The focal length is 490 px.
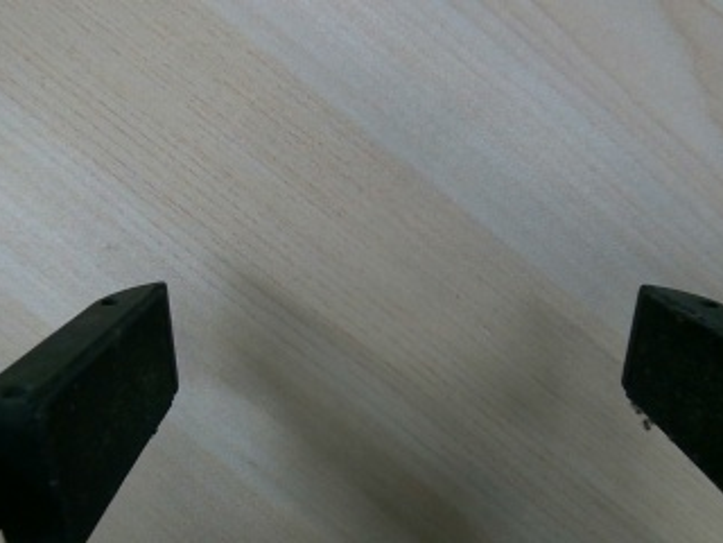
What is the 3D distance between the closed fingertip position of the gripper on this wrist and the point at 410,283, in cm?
0.6

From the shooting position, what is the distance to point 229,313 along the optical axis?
115mm

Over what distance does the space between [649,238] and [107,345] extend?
11.4 cm

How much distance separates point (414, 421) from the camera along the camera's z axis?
11.5 centimetres

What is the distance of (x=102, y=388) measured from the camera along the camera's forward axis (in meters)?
0.067

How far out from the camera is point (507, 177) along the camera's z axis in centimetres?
11.4

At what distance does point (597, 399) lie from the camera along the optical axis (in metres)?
0.115

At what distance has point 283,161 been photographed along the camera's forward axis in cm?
11.4

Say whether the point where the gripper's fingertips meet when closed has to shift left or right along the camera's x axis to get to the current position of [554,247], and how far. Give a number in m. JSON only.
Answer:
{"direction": "right", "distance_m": 0.037}

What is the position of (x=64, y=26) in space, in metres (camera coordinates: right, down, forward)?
(-0.070, -0.058, 0.114)

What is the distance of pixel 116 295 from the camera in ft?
0.267

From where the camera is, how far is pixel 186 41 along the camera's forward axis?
11.4cm

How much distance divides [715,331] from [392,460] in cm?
7.2

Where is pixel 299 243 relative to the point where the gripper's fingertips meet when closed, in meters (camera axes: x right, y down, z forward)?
(-0.022, -0.013, 0.002)

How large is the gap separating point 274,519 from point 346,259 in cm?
6.4

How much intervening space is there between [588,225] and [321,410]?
7.6 cm

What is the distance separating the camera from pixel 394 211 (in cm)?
11.4

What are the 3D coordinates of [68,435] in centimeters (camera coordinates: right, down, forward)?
(-3.6, 2.0, 6.0)

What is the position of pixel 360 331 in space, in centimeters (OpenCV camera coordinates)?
(0.0, 1.4, 11.5)

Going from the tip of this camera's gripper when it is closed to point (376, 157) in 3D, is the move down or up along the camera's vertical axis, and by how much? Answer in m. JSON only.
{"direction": "up", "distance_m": 0.033}

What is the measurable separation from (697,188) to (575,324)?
0.043 meters

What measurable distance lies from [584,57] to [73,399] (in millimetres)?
122
